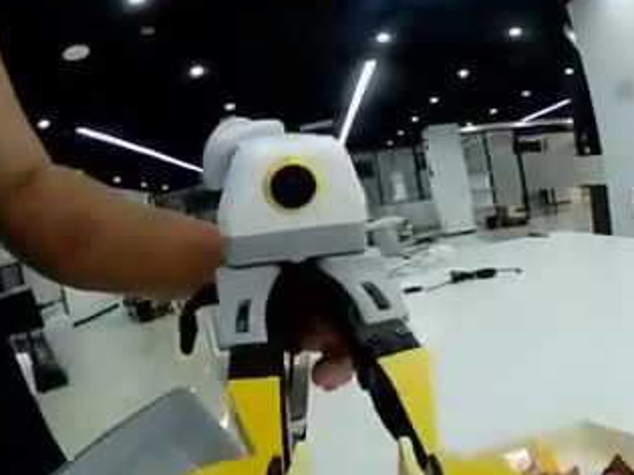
Operator: What's the range from the camera to pixel column 278, row 323 (meters)?
Robot: approx. 0.20 m
Operator: Given pixel column 580, row 331 and pixel column 508, row 254, return the one closer to the camera.
Robot: pixel column 580, row 331
Operator: Checking: how far is pixel column 89, row 53 from my camera right now (meters)?
Robot: approx. 3.07 m
Operator: Which has the larger distance to the camera, pixel column 518, row 43 or pixel column 467, row 85?
Robot: pixel column 467, row 85
Operator: distance pixel column 278, row 323 and pixel column 65, row 345
I need it in meters.
Robot: approx. 5.11 m
Operator: camera to pixel column 65, row 345 distance pls
I need it in meters.
Robot: approx. 4.21 m
Operator: Find the real distance, not the image one, between pixel column 467, row 85 and pixel column 508, row 254. I need it in meters.
Robot: approx. 4.23 m
Operator: How far is pixel column 89, row 53 away from pixel column 580, row 331 (meters)?
Robot: approx. 3.90 m
